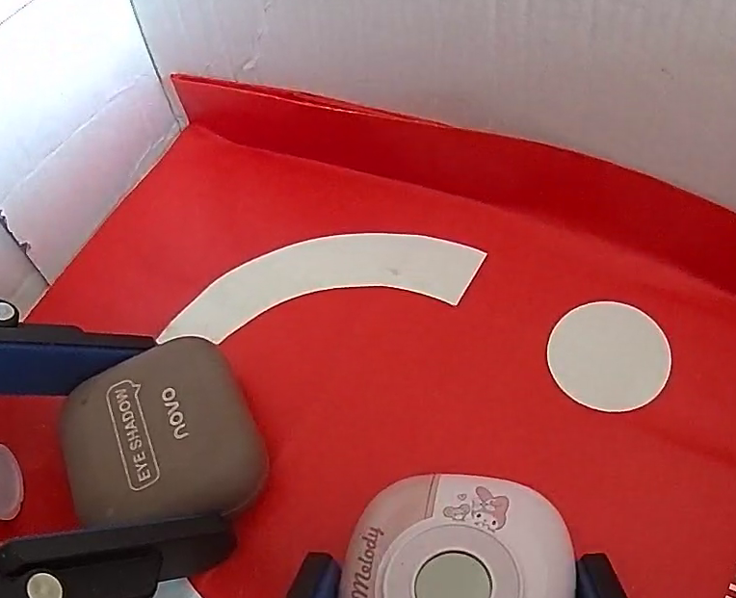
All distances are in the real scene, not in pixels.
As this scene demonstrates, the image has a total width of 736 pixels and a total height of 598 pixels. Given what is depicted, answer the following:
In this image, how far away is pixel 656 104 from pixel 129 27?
175mm

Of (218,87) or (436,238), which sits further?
(218,87)

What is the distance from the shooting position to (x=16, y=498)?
14.1 cm

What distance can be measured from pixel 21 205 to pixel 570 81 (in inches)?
6.75

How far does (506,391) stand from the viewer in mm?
139

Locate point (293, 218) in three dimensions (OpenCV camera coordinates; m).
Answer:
(-0.024, -0.026, 0.186)

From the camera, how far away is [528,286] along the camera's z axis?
155 millimetres

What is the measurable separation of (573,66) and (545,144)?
2.5 centimetres

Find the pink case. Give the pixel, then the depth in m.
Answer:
[454,597], 0.091 m

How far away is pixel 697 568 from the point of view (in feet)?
0.34

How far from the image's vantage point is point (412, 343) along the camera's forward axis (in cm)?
15.2

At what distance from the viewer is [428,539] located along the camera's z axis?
98 mm

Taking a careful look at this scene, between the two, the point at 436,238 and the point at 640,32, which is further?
the point at 436,238

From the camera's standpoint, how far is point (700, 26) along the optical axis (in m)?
0.10

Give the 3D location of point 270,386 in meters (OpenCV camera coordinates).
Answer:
(-0.026, 0.022, 0.152)

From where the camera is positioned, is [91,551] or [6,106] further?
[6,106]

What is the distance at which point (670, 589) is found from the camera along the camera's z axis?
0.10 m

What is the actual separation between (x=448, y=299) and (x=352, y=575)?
0.265ft
